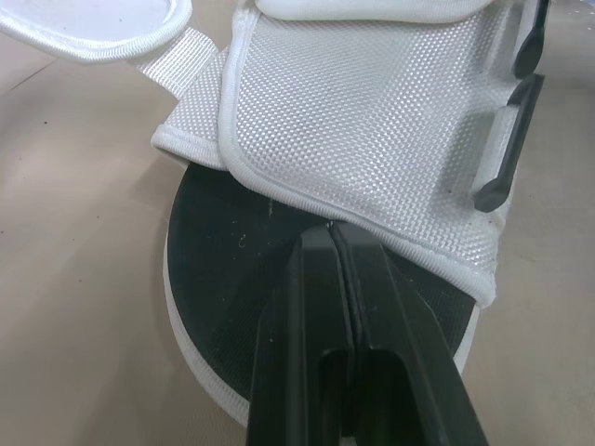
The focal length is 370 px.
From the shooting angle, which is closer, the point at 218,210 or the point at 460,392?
the point at 460,392

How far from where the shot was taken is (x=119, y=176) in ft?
0.484

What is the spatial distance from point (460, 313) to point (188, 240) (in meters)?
0.074

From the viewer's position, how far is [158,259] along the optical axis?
0.384 feet

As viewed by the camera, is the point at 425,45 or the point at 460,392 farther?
the point at 425,45

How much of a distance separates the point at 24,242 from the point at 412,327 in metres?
0.132

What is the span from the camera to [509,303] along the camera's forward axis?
101mm

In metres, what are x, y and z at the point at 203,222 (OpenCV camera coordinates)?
(-0.026, 0.000, 0.101)

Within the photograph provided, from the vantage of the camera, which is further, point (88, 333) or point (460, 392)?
point (88, 333)

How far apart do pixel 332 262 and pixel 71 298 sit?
0.284 feet

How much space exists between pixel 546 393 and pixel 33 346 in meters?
0.134

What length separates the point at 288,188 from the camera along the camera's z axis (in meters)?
0.095

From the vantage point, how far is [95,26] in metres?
0.116

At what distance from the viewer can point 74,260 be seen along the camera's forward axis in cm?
11.9

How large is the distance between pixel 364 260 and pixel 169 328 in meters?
0.062

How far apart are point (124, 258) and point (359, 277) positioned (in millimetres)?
86

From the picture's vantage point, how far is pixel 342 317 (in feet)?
0.195

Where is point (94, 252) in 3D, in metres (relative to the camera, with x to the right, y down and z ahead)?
(-0.068, 0.010, 0.121)

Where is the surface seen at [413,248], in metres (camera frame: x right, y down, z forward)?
(0.028, 0.006, 0.088)

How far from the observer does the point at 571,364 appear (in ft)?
0.303

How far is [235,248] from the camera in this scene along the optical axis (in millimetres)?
98
